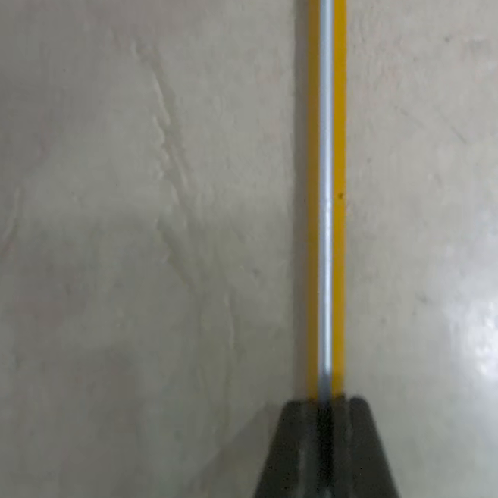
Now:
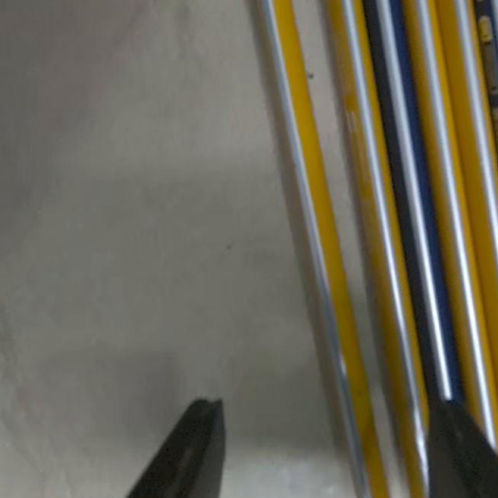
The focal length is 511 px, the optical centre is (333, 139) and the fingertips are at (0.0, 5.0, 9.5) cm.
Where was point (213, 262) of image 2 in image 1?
[428, 55]
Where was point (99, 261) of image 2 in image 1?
[293, 46]
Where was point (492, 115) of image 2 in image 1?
out of view
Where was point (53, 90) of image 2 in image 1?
out of view
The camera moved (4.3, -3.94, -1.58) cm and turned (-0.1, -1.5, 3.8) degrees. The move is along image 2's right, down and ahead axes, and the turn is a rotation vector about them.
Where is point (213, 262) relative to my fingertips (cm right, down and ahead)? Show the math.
Match in image 1: (428, 55)
Lens distortion: small
With the camera's turn undone = (428, 55) rotated by (0.1, 1.5, -3.8) degrees = (436, 47)
Shift in x = 436 - 213 = 223 px
Pixels from centre = 436 - 333 = 103 px
Depth = (focal length * move right - pixels from centre * move ahead) / shift = (511 * 4.3 - 103 * (-1.58)) / 223 = (2197.3 - (-162.74)) / 223 = 2360.04 / 223 = 10.6 cm
Right of the camera ~ -2.5 cm
Down from the camera ~ 2.4 cm
From the fingertips = (right, down, depth) - fingertips = (-2.5, 2.4, 10.6) - (0.0, 5.0, 9.5) = (-2.5, -2.6, 1.1) cm
If I closed now, would that point be between the fingertips? no
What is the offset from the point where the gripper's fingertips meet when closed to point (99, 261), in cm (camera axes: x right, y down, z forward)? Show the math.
Match in image 1: (293, 46)
Lens distortion: small
With the camera's turn undone = (293, 46) rotated by (0.1, 1.5, -3.8) degrees = (300, 48)
Shift in y = 48 - 261 = -213 px
Pixels from centre = 48 - 139 = -91 px
Depth = (focal length * move down - pixels from centre * move ahead) / shift = (511 * (-3.94) - (-91) * (-1.58)) / (-213) = (-2013.34 - 143.78) / (-213) = -2157.12 / (-213) = 10.1 cm
Right of the camera = (x - centre x) * depth / focal length = (99 - 333) * 10.1 / 511 = -4.6 cm
Down from the camera = (y - centre y) * depth / focal length = (261 - 139) * 10.1 / 511 = 2.4 cm
From the fingertips = (right, down, depth) - fingertips = (-4.6, 2.4, 10.1) - (0.0, 5.0, 9.5) = (-4.6, -2.6, 0.6) cm
If I closed now, would that point be between the fingertips? no
